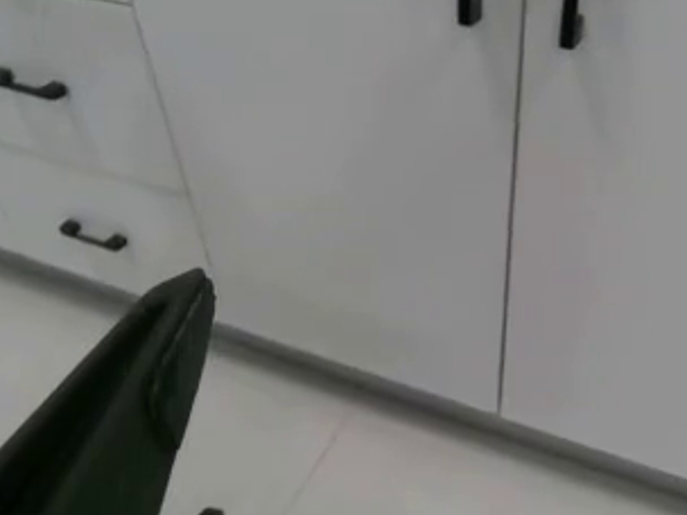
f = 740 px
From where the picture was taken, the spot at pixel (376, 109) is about 67 cm away.
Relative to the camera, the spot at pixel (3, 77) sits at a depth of 91 cm.
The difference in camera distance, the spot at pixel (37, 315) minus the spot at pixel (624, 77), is 69 cm.
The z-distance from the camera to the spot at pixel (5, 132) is 100 cm.
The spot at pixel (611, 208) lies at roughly 60 cm from the camera.
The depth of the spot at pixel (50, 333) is 119 cm.
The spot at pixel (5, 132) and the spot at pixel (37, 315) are 33 cm apart.
